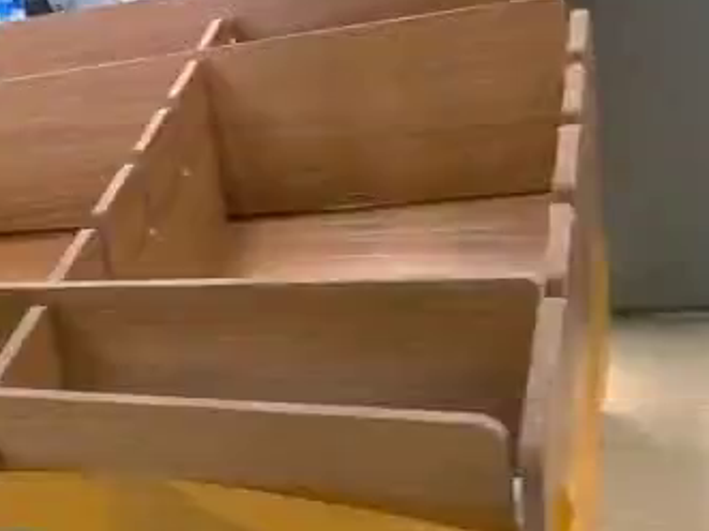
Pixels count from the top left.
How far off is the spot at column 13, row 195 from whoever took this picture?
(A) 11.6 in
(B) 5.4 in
A
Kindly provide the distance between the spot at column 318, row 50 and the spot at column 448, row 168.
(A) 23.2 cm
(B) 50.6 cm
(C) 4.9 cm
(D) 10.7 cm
C
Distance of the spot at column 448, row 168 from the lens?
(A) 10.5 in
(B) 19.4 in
A
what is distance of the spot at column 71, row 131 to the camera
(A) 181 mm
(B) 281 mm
B
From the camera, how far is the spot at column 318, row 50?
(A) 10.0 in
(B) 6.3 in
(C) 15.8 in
A
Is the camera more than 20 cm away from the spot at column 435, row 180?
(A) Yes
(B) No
A
